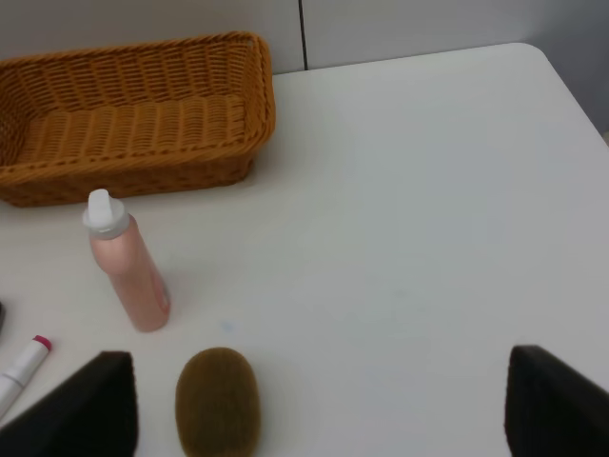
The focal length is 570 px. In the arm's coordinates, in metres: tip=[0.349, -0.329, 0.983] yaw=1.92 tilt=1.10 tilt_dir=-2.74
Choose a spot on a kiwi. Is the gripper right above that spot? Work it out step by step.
Kiwi: pixel (216, 400)
Going straight down, the gripper lands: below the picture
Offset right in the picture ~ -0.082 m
Offset up in the picture ~ 0.102 m
Picture right, in the arm's axes = (cos(yaw), sin(yaw)) = (cos(1.92), sin(1.92)) = (-0.342, 0.940)
Picture up, in the arm's axes = (-sin(yaw), cos(yaw)) = (-0.940, -0.342)
Move = offset right * picture right + offset up * picture up = -0.082 * (-0.342, 0.940) + 0.102 * (-0.940, -0.342) = (-0.068, -0.112) m
Goal = tip + move = (0.349, -0.329) + (-0.068, -0.112) = (0.281, -0.441) m
Distance to move = sqrt((-0.068)**2 + (-0.112)**2) = 0.131 m
Lined up (within 0.02 m)? 0.131 >= 0.02, so no
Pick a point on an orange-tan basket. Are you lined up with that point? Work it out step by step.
Orange-tan basket: pixel (125, 172)
Going straight down, the gripper lands: below the picture
Offset right in the picture ~ -0.177 m
Offset up in the picture ~ 0.305 m
Picture right, in the arm's axes = (cos(yaw), sin(yaw)) = (cos(1.92), sin(1.92)) = (-0.342, 0.940)
Picture up, in the arm's axes = (-sin(yaw), cos(yaw)) = (-0.940, -0.342)
Move = offset right * picture right + offset up * picture up = -0.177 * (-0.342, 0.940) + 0.305 * (-0.940, -0.342) = (-0.226, -0.271) m
Goal = tip + move = (0.349, -0.329) + (-0.226, -0.271) = (0.123, -0.600) m
Distance to move = sqrt((-0.226)**2 + (-0.271)**2) = 0.353 m
Lined up (within 0.02 m)? 0.353 >= 0.02, so no
